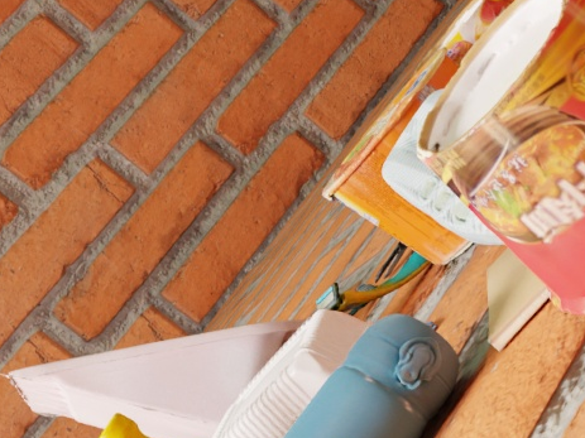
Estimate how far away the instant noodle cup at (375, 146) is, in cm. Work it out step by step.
Opposite edges: (335, 168), (464, 249)
Real size ≈ 12.1 cm
Apparent size = √((464 − 335)² + (249 − 168)²) = 152 px
Focal length ≈ 1160 px
Depth = focal length × real size ÷ apparent size = 1160 × 12.1 ÷ 152 = 92.3 cm
